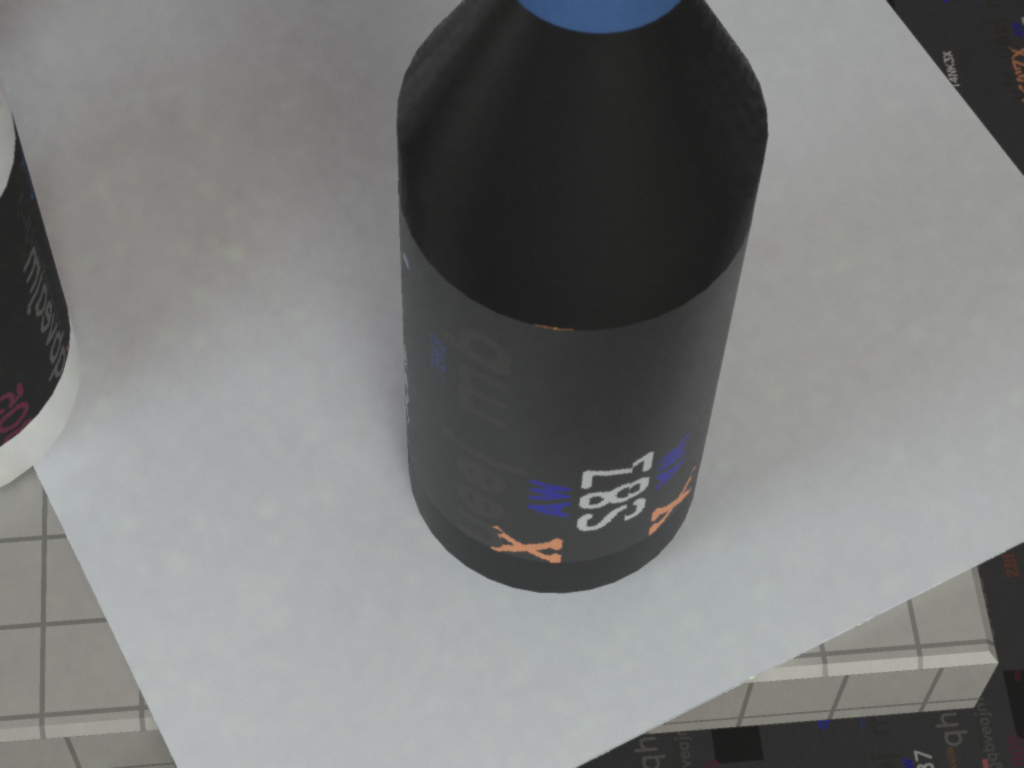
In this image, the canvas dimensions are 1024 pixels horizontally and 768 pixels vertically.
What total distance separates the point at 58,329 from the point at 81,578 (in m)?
0.052

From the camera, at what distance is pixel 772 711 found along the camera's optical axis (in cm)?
46.4

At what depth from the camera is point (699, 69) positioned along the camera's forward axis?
0.340 meters

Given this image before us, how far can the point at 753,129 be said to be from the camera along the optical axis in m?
0.357

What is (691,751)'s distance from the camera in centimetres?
119.8

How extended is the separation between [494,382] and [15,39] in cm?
19.8

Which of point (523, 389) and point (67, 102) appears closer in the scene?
point (523, 389)

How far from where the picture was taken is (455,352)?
385 millimetres

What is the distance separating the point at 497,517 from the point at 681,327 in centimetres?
7.3

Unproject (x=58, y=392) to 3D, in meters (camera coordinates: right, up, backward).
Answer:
(-0.095, -0.002, -0.461)

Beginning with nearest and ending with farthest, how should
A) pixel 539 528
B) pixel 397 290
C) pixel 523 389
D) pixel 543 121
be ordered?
1. pixel 543 121
2. pixel 523 389
3. pixel 539 528
4. pixel 397 290

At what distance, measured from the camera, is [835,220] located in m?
0.503

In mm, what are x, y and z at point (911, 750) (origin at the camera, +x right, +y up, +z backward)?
(219, -201, -1201)

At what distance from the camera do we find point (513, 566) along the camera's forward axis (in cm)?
44.6

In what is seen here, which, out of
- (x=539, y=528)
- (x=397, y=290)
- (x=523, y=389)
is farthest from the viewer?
(x=397, y=290)

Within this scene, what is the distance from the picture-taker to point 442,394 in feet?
1.322

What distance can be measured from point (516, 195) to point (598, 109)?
20 millimetres

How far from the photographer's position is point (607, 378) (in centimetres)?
37.8

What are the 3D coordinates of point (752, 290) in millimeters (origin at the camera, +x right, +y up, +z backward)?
(54, 21, -493)

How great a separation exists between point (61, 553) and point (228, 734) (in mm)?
55

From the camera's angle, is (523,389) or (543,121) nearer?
(543,121)

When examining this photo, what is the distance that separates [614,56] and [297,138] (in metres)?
0.193

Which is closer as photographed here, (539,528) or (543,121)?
(543,121)
